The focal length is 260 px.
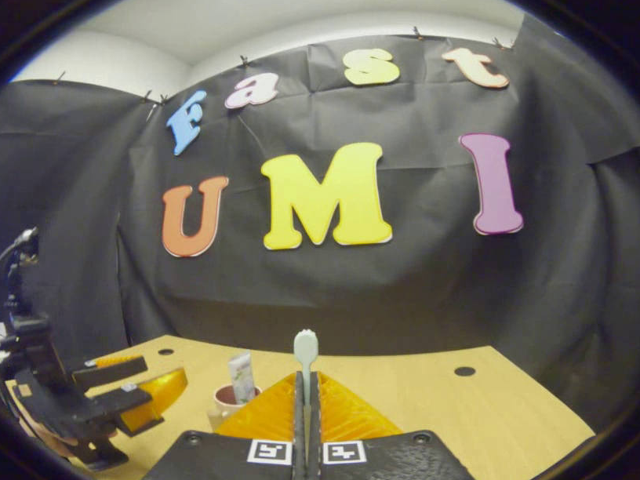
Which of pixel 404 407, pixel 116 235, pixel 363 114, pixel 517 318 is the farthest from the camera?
pixel 116 235

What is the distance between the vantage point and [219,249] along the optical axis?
2.423 ft

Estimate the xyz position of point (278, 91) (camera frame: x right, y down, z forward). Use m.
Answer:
(-0.149, -0.654, 0.798)

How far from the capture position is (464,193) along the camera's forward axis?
1.753ft

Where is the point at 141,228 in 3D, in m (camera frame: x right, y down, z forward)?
(-0.749, -0.074, 0.867)

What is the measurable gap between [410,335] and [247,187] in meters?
0.68

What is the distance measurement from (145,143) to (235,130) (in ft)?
2.04

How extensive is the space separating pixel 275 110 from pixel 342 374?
3.107ft

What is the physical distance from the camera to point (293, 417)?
83 mm

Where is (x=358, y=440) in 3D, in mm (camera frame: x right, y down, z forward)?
(15, 80, 61)

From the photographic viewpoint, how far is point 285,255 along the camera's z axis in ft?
2.23

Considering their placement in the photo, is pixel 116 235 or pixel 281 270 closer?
pixel 281 270

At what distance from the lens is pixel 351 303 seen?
23.82 inches

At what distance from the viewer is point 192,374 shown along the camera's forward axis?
46.6 cm

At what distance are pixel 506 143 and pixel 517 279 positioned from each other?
16.20 inches

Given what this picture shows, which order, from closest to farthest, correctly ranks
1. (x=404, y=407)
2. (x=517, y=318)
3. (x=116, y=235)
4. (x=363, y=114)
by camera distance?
(x=404, y=407), (x=517, y=318), (x=363, y=114), (x=116, y=235)

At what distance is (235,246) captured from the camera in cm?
72.4

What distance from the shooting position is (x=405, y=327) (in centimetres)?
57.0

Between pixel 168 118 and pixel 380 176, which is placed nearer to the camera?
pixel 380 176

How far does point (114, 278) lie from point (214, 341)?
0.64 metres

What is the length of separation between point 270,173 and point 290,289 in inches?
15.81

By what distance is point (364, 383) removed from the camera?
441 mm

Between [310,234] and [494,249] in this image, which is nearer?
[494,249]
